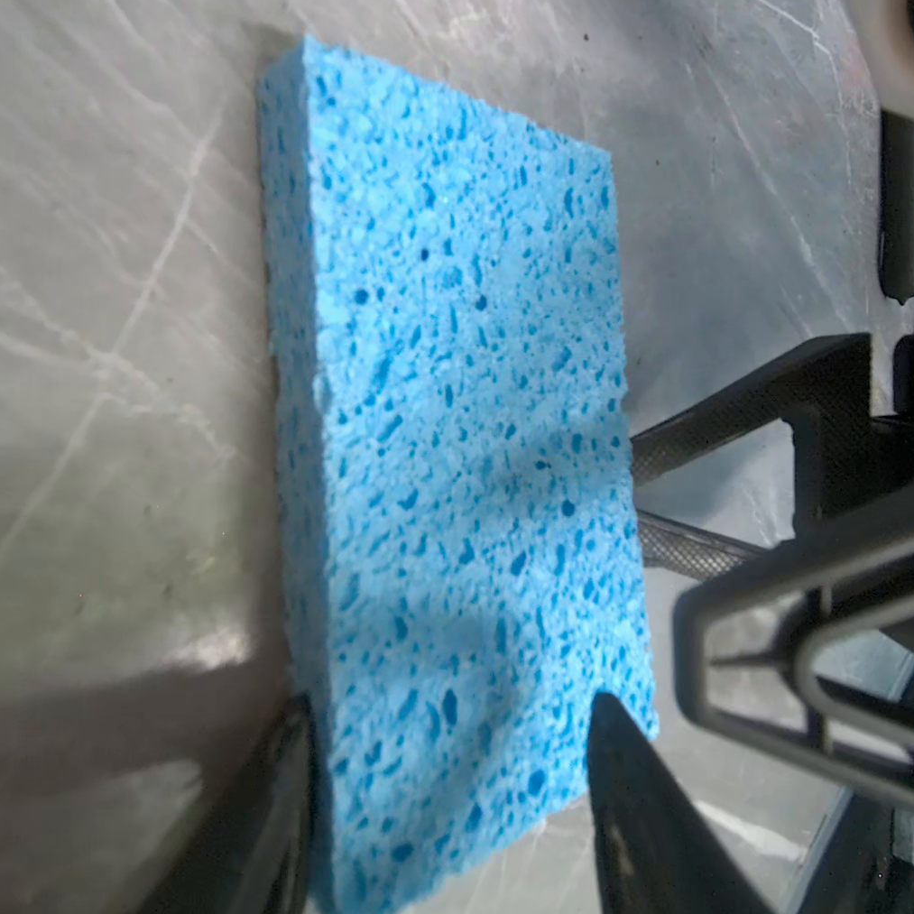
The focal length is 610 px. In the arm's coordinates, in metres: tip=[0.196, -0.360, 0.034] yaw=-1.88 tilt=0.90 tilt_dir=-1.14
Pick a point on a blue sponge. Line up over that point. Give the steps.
Blue sponge: at (441, 238)
Going straight down, the gripper lands at: (455, 728)
Gap right in the picture ≈ -0.003 m
Gap up in the picture ≈ 0.072 m
Picture right, in the arm's axes = (cos(yaw), sin(yaw)) = (cos(-1.88), sin(-1.88)) = (-0.304, -0.953)
Picture up, in the arm's axes = (-sin(yaw), cos(yaw)) = (0.953, -0.304)
Move = gap right × picture right + gap up × picture up = -0.003 × (-0.304, -0.953) + 0.072 × (0.953, -0.304) = (0.070, -0.019) m
Goal = tip + move = (0.196, -0.360) + (0.070, -0.019) = (0.266, -0.379) m
Distance to move = √(0.070² + (-0.019)²) = 0.073 m
Lined up before moving (within 0.02 m)? 0.073 ≥ 0.02, so no
